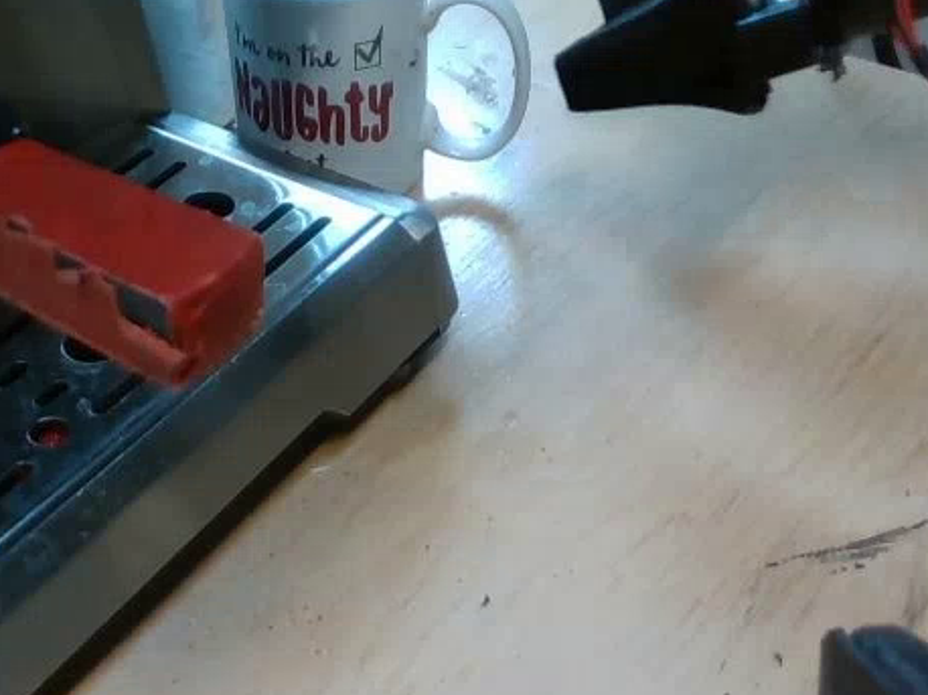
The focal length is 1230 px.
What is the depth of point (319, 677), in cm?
35.1
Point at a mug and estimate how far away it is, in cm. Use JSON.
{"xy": [327, 67], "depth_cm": 46.9}
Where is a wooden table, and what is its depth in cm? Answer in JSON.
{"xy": [631, 511], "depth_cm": 39.6}
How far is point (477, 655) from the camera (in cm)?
35.6
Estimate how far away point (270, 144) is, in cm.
50.1
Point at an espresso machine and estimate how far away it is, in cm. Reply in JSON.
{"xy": [3, 27], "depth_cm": 39.5}
